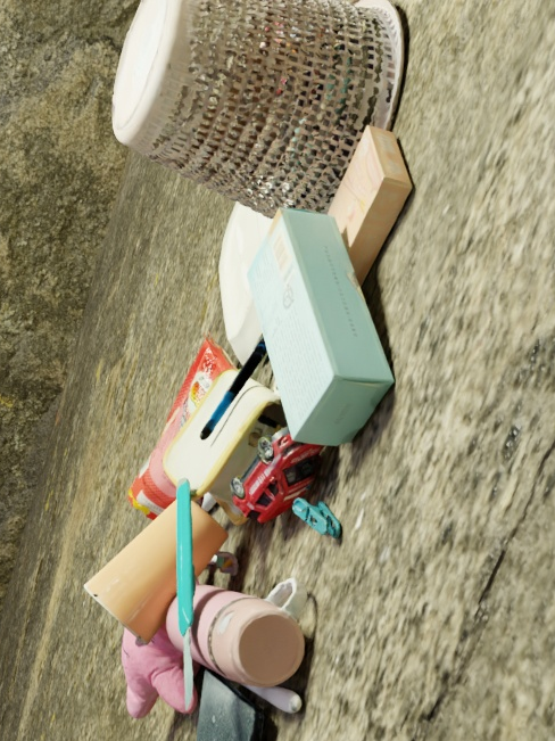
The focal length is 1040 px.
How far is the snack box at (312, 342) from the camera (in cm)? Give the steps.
Edge pixels: (278, 214), (353, 437)
Actual span across the line of sight ≈ 17.5 cm
Span in the image = √((353 − 278)² + (437 − 214)²) = 235 px
Distance from the camera = focal length × actual span ÷ span in the image = 1040 × 17.5 ÷ 235 = 77.4 cm
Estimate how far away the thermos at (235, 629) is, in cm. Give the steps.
Edge pixels: (165, 623), (305, 651)
Actual span across the line of sight ≈ 11.3 cm
Span in the image = √((305 − 165)² + (651 − 623)²) = 143 px
Distance from the camera = focal length × actual span ÷ span in the image = 1040 × 11.3 ÷ 143 = 82.2 cm
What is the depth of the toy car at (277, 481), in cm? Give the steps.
Edge pixels: (307, 443), (258, 523)
Actual span across the line of sight ≈ 7.4 cm
Span in the image = √((307 − 258)² + (523 − 443)²) = 94 px
Distance from the camera = focal length × actual span ÷ span in the image = 1040 × 7.4 ÷ 94 = 81.9 cm
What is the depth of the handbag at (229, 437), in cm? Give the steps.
Edge pixels: (254, 380), (195, 499)
Actual span across the line of sight ≈ 12.2 cm
Span in the image = √((254 − 195)² + (499 − 380)²) = 133 px
Distance from the camera = focal length × actual span ÷ span in the image = 1040 × 12.2 ÷ 133 = 95.4 cm
